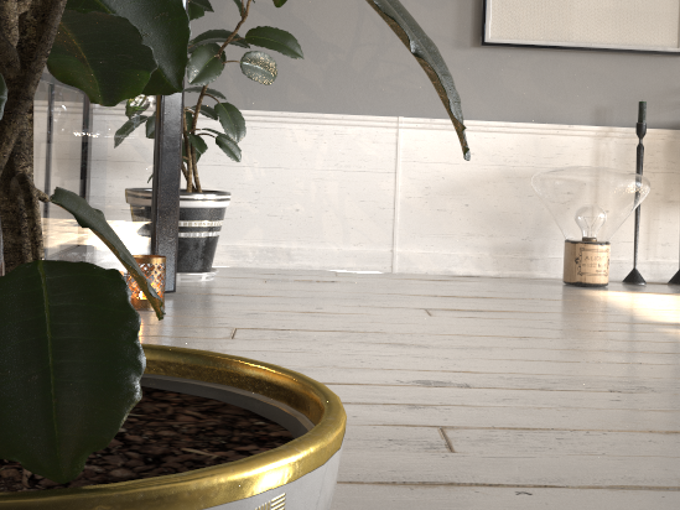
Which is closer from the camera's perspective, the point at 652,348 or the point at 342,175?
the point at 652,348

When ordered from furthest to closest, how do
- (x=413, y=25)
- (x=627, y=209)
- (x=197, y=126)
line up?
1. (x=197, y=126)
2. (x=627, y=209)
3. (x=413, y=25)

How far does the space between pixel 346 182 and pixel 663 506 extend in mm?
2870

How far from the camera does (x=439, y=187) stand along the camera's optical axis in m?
4.22

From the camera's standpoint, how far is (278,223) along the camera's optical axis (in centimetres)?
421

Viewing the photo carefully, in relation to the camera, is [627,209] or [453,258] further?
[453,258]

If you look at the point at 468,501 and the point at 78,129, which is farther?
the point at 78,129

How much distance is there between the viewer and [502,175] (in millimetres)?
4227

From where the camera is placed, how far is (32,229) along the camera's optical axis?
1.60 feet

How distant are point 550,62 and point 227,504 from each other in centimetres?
392

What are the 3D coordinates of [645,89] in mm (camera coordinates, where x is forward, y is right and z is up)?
(4221, 1196, 645)

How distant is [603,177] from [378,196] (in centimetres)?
88

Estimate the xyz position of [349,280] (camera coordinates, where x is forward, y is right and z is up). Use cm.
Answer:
(389, 4, -9)

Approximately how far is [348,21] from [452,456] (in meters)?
2.80

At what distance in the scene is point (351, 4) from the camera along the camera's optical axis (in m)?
4.14

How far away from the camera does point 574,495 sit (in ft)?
4.78

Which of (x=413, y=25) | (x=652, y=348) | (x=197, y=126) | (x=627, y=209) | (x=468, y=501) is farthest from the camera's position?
(x=197, y=126)

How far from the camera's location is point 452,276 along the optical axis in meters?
4.16

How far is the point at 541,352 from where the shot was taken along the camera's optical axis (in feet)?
8.37

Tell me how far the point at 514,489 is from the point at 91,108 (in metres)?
1.91

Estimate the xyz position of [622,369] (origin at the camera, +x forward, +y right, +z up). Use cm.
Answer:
(238, 61, -25)

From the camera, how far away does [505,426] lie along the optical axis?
181 cm

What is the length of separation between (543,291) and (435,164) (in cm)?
73
